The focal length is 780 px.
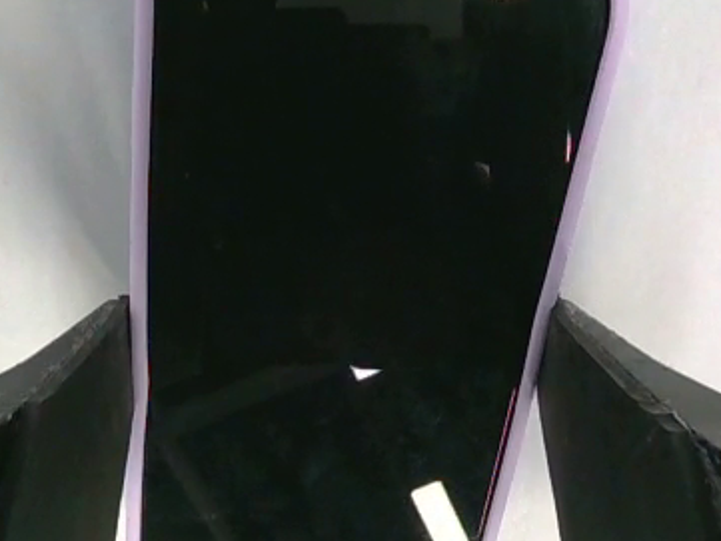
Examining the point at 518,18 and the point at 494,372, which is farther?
the point at 494,372

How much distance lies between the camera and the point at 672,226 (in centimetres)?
15.1

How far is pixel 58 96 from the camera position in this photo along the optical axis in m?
0.15

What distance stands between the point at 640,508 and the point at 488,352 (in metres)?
0.05

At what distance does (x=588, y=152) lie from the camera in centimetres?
13.0

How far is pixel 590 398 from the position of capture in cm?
11.4

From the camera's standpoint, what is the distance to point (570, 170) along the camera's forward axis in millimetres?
131

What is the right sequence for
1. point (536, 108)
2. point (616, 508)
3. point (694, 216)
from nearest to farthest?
point (616, 508) < point (536, 108) < point (694, 216)

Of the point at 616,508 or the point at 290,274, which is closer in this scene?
the point at 616,508

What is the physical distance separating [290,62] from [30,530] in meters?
0.08

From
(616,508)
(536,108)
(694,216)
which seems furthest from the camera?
(694,216)

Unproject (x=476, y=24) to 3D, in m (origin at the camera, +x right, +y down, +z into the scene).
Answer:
(0.018, -0.038, 0.121)

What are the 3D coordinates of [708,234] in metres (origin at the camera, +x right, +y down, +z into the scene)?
(0.067, -0.007, 0.151)

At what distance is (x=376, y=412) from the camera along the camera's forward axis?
0.487 feet

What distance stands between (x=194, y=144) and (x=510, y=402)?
0.07m

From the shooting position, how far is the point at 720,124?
0.464ft

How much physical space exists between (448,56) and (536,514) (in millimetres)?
112

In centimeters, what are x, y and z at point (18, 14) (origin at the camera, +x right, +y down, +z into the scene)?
(-6.4, -4.8, 14.1)

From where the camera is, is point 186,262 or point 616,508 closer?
point 616,508

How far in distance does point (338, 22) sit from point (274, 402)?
0.229ft

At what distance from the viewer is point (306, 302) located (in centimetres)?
13.9

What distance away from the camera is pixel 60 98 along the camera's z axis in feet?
0.48

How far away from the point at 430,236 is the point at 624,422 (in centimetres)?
4.8
